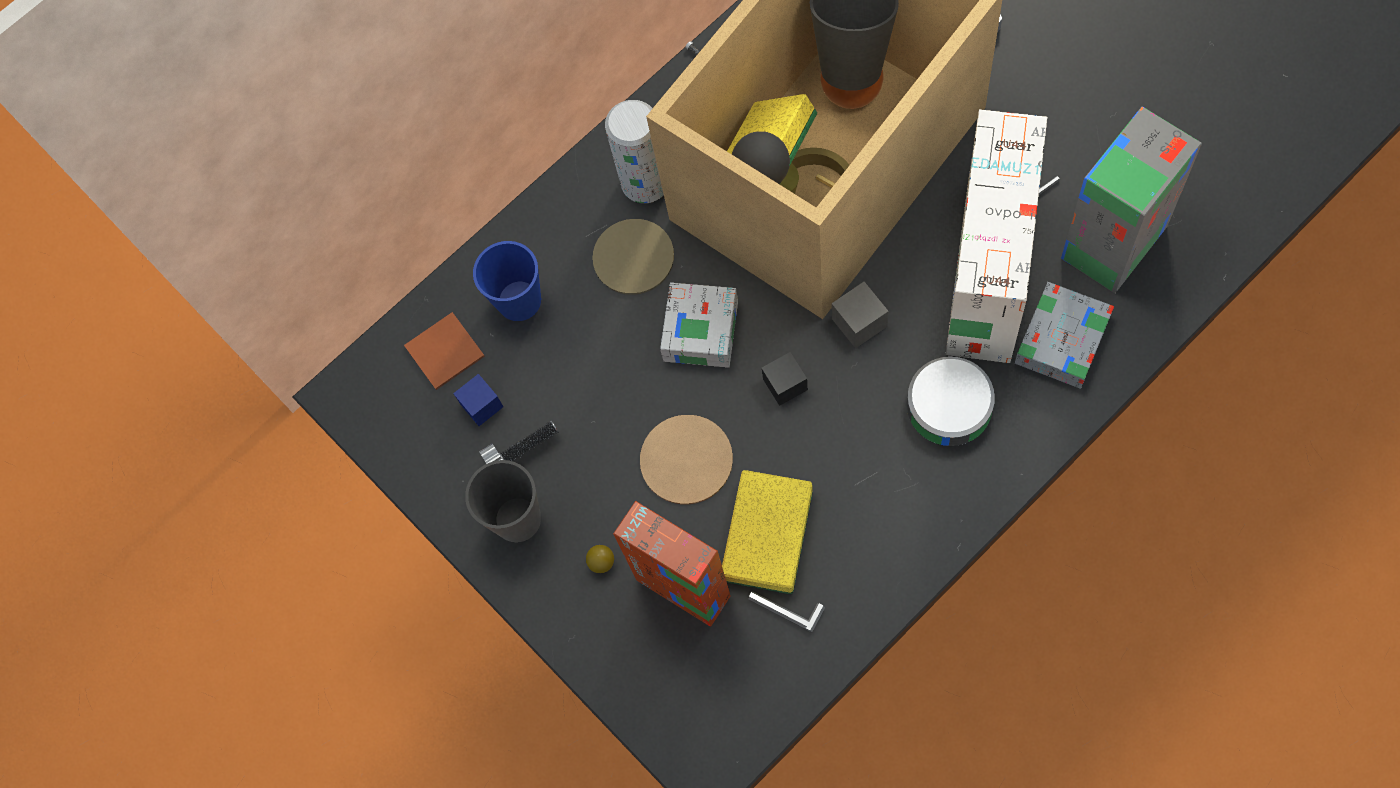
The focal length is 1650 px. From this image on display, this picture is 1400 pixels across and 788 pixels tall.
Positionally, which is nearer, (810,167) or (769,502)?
(769,502)

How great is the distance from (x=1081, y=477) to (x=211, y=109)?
1.227 m

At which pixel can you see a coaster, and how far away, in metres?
(633,256), 1.739 metres

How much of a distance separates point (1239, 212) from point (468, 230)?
1132 mm

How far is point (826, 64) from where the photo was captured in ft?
5.496

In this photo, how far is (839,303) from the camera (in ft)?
5.450

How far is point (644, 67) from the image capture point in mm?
2448

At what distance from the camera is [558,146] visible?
2421mm

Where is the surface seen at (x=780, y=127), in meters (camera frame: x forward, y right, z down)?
(1.644, 0.080, -0.266)

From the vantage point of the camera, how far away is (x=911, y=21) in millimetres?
1693

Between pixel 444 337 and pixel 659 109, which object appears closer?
pixel 659 109

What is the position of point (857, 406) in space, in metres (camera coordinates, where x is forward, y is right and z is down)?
(1.665, 0.159, 0.013)

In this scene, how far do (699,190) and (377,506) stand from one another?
2.995ft

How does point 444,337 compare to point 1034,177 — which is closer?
point 1034,177

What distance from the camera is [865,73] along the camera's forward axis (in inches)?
65.80

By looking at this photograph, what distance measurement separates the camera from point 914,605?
1591 mm

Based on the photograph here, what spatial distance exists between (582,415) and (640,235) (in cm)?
20.7

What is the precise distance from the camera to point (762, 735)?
1.560 meters
